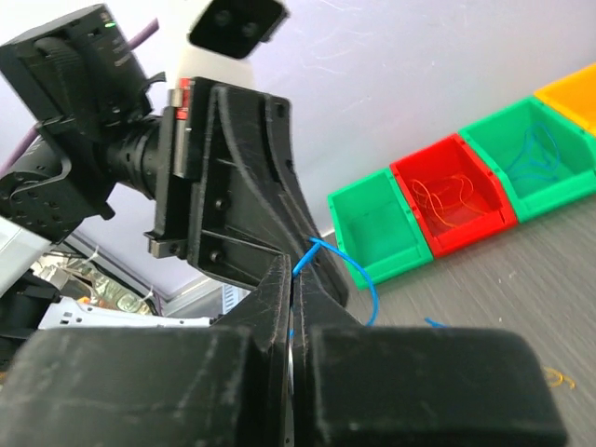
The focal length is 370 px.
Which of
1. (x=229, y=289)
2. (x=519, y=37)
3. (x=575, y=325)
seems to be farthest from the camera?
(x=229, y=289)

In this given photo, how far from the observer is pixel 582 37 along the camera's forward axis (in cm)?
61.1

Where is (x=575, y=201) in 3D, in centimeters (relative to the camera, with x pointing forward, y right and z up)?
(49.8, 38.2, 3.0)

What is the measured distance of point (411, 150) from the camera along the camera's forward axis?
2.302 ft

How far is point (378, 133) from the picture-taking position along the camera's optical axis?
2.201 feet

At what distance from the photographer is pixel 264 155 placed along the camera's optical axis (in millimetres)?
194

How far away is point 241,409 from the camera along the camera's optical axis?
3.9cm

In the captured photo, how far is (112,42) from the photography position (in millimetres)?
218

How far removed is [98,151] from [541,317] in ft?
1.61

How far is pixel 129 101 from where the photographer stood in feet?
0.77

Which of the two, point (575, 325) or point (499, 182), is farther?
point (499, 182)

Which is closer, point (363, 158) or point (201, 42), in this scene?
point (201, 42)

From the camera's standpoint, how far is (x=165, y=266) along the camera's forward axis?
0.78 metres

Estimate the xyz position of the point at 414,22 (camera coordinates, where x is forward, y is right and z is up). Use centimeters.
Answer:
(56.0, 17.9, 31.0)

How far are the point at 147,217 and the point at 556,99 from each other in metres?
0.73

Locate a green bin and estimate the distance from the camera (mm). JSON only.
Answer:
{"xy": [533, 154], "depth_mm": 579}

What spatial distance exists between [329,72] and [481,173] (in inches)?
11.16

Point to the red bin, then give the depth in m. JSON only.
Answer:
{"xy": [452, 197], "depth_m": 0.603}

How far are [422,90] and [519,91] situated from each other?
188mm
